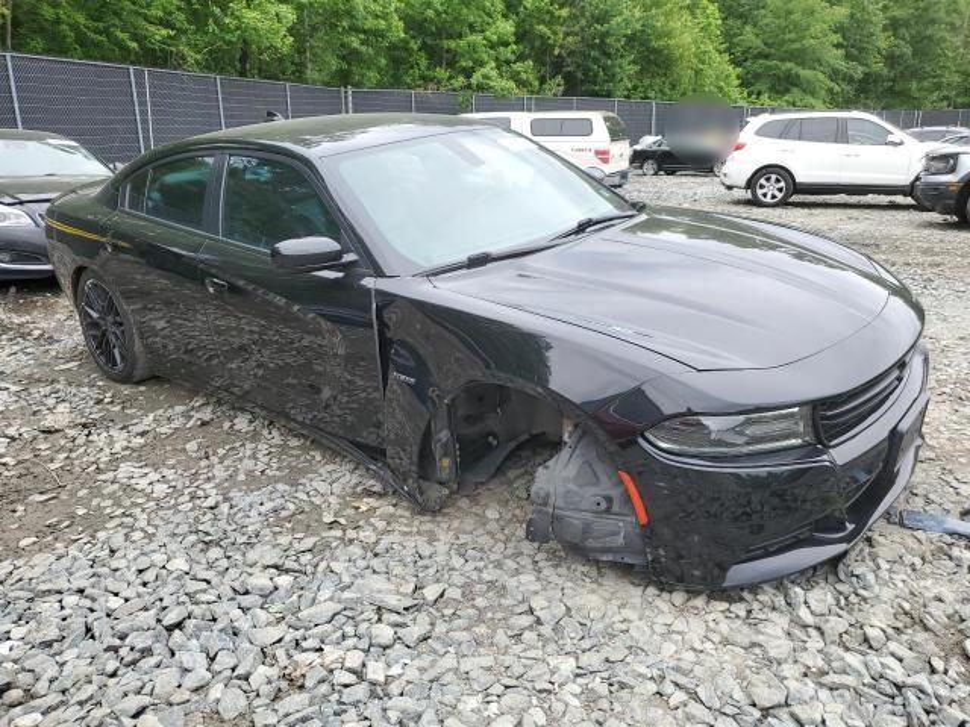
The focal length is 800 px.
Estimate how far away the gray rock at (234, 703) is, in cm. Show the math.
Edge pixels: (232, 686), (232, 720)
Real size ≈ 10.0 cm
Size in the image = 720 - 686 = 34 px
Distance from the camera = focal length · real size / size in the image = 800 · 10.0 / 34 = 235.3 cm
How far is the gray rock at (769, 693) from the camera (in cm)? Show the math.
Edge pixels: (747, 691), (787, 691)
Real size ≈ 11.3 cm
Size in the image = 787 - 747 = 40 px
Distance from the camera = focal length · real size / size in the image = 800 · 11.3 / 40 = 226.0 cm
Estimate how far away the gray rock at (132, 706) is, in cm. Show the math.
Edge pixels: (121, 717), (145, 694)
Real size ≈ 10.0 cm
Size in the image = √((145 - 121)² + (717 - 694)²) = 33 px
Distance from the camera = focal length · real size / size in the image = 800 · 10.0 / 33 = 242.4 cm
